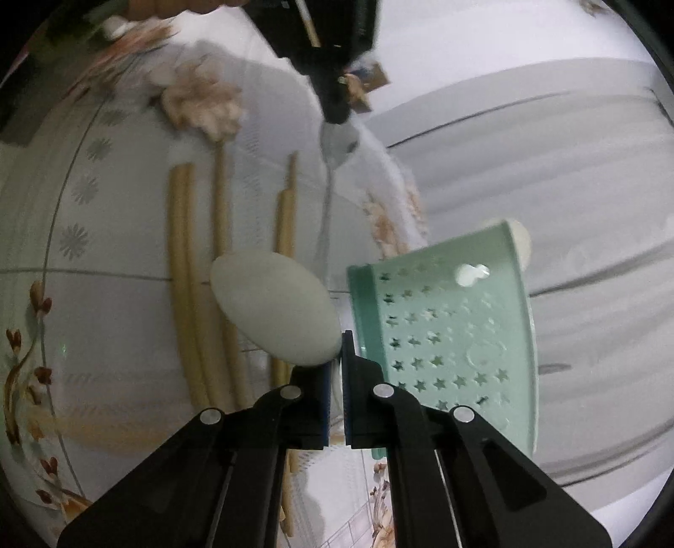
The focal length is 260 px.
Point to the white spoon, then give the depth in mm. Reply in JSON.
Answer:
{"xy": [274, 312], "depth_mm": 77}

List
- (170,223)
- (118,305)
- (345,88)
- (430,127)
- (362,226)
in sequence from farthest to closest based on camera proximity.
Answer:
(430,127) > (362,226) > (345,88) > (170,223) > (118,305)

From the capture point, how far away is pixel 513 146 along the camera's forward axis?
95.9 cm

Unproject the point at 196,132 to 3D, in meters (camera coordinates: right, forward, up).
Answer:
(-0.085, 0.125, 0.090)

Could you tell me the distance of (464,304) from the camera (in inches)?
6.72

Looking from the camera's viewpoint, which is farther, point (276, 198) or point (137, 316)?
point (276, 198)

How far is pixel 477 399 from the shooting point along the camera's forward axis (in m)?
0.155

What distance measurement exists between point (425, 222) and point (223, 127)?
1.674 feet

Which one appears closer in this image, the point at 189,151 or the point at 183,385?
the point at 183,385

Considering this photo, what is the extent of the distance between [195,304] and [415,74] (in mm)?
1376

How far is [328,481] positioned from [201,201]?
200mm

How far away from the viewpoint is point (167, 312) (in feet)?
0.317

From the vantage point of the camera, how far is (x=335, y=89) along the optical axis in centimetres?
13.8

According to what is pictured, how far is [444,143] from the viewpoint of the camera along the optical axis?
1.169 m

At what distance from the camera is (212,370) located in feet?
0.350

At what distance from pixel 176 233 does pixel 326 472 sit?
0.178 metres

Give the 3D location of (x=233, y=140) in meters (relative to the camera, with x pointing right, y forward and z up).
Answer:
(-0.069, 0.150, 0.094)

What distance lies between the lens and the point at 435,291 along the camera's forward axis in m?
0.186
